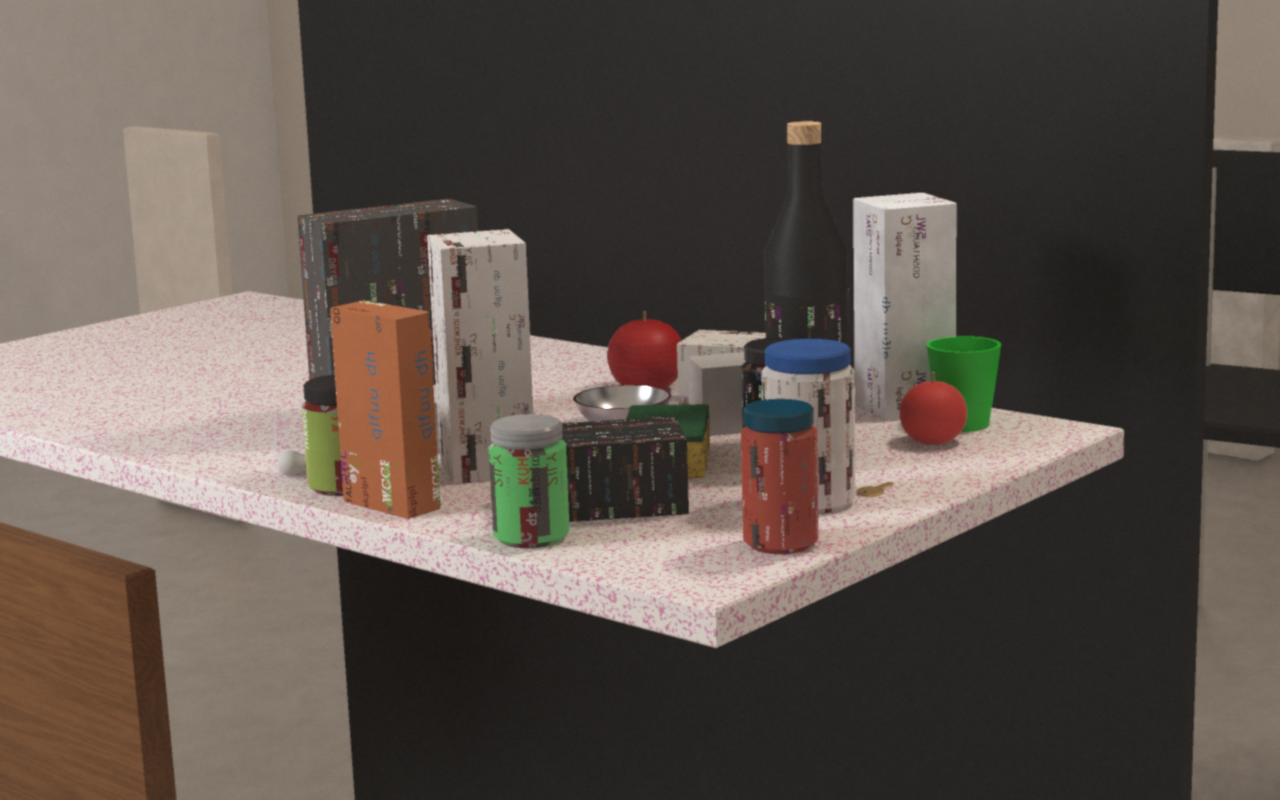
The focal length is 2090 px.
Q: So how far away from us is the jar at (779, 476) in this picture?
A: approx. 1.62 m
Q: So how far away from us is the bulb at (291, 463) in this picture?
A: approx. 1.90 m
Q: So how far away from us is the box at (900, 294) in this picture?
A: approx. 2.00 m
